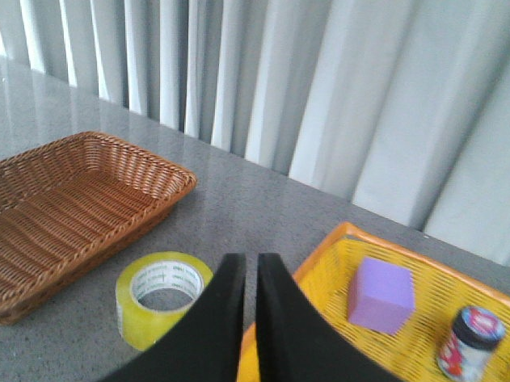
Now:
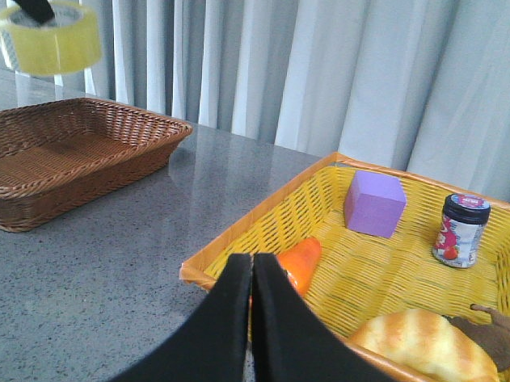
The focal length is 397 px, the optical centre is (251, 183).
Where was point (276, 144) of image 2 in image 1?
[290, 176]
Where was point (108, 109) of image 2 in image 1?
[113, 146]
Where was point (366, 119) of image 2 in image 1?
[388, 166]
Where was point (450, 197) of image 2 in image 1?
[461, 313]
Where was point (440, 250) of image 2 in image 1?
[444, 362]
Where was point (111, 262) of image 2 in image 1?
[93, 372]
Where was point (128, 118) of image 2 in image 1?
[133, 159]
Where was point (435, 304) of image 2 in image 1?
out of view
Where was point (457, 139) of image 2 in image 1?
[487, 202]
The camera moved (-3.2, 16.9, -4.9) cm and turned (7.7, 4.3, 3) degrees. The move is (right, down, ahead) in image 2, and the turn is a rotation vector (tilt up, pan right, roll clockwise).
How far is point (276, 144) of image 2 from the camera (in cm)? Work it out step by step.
In image 1: (290, 176)
Lens distortion: small
Corrected for the turn = (290, 176) rotated by (-7.7, -4.3, -3) degrees = (261, 228)
Disparity in y = 228 − 144 = 84 px
Pixels from centre = 228 − 183 = 45 px
Depth = (focal length × move down − pixels from centre × move ahead) ÷ disparity = (397 × 16.9 − 45 × (-4.9)) ÷ 84 = (6709.3 − (-220.5)) ÷ 84 = 6929.8 ÷ 84 = 82.5 cm
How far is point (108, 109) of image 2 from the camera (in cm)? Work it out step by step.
In image 1: (113, 146)
Lens distortion: small
Corrected for the turn = (113, 146) rotated by (-7.7, -4.3, -3) degrees = (79, 207)
Disparity in y = 207 − 109 = 98 px
Pixels from centre = 207 − 183 = 24 px
Depth = (focal length × move down − pixels from centre × move ahead) ÷ disparity = (397 × 16.9 − 24 × (-4.9)) ÷ 98 = (6709.3 − (-117.6)) ÷ 98 = 6826.9 ÷ 98 = 69.7 cm
